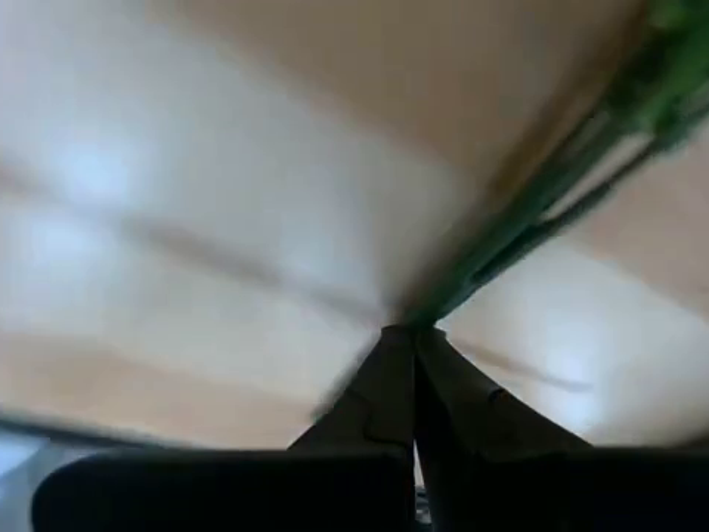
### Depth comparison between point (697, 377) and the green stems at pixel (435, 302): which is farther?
point (697, 377)

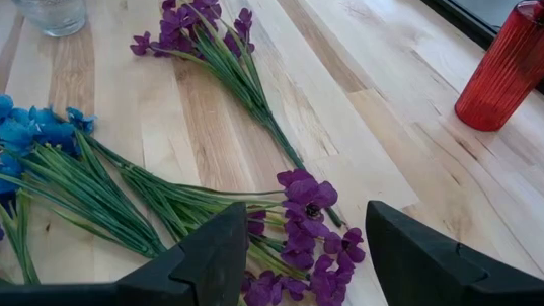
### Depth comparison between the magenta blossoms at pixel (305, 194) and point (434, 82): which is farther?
point (434, 82)

